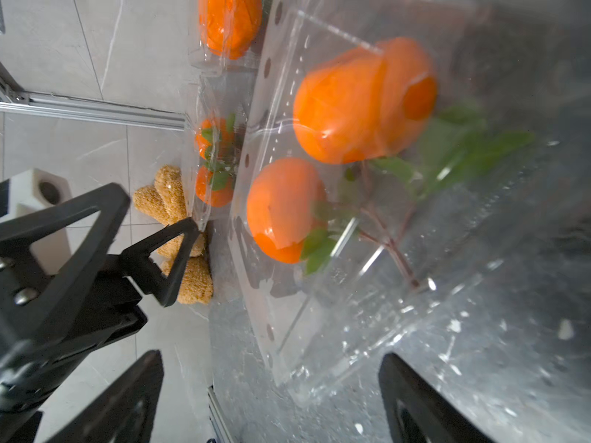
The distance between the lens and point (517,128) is 11 cm.
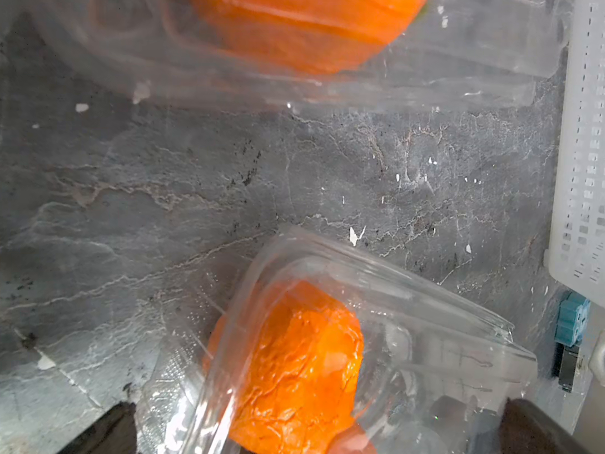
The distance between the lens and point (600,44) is 29 cm.
